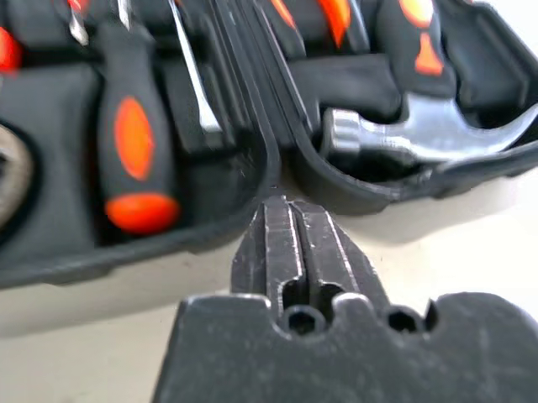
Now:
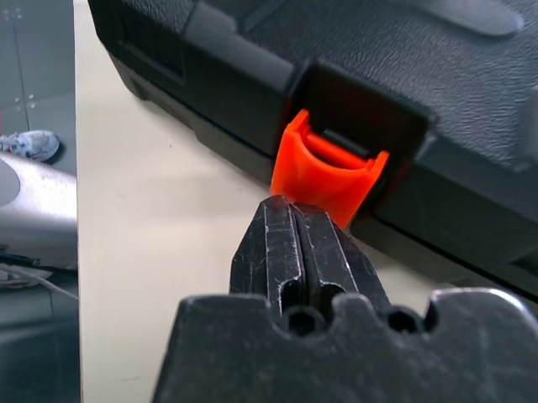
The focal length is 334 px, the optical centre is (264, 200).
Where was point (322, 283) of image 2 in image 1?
on the gripper
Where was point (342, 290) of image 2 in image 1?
on the gripper
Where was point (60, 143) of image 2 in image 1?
out of view
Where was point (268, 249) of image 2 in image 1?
on the gripper
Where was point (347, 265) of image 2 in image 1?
on the gripper
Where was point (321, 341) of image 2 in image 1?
on the gripper
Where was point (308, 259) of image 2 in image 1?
on the gripper
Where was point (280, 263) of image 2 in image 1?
on the gripper
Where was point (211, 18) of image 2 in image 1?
out of view
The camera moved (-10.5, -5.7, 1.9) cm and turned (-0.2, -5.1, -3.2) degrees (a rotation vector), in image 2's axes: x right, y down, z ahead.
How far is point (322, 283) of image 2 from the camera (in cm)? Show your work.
In image 1: it moves with the camera, so can't triangulate
Estimated depth ≈ 6.2 cm
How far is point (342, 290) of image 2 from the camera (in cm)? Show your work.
In image 1: it moves with the camera, so can't triangulate
Estimated depth ≈ 6.2 cm
